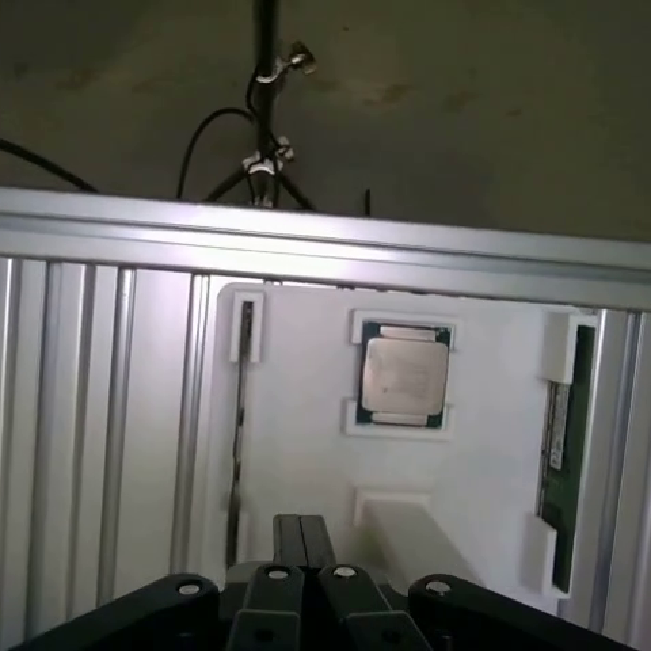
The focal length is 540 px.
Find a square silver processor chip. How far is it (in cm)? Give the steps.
Pixel: (404, 369)
Edges: (363, 368), (445, 377)
Size in pixels = sqrt((445 - 363)**2 + (377 - 368)**2) = 82 px
True size ~ 4.2 cm
Depth = focal length * true size / size in pixels = 540 * 4.2 / 82 = 27.7 cm
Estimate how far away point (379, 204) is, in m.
1.14
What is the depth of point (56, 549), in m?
0.29
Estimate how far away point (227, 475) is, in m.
0.28
